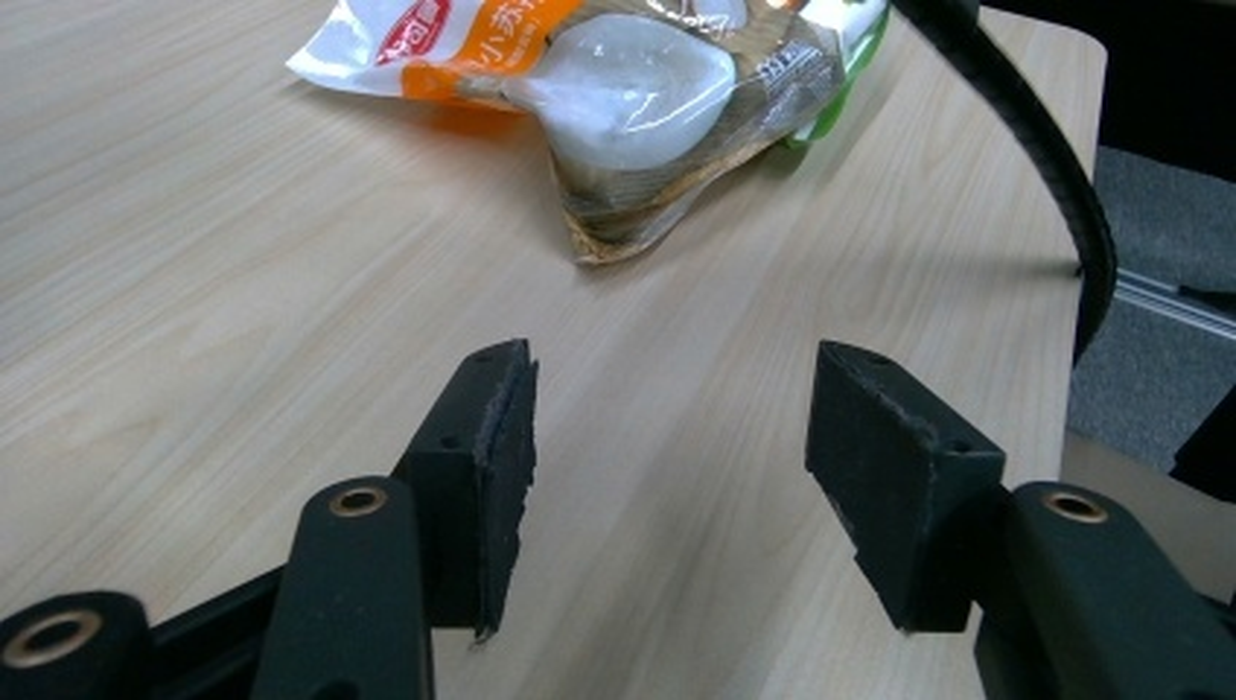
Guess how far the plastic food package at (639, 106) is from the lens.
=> 0.232 m
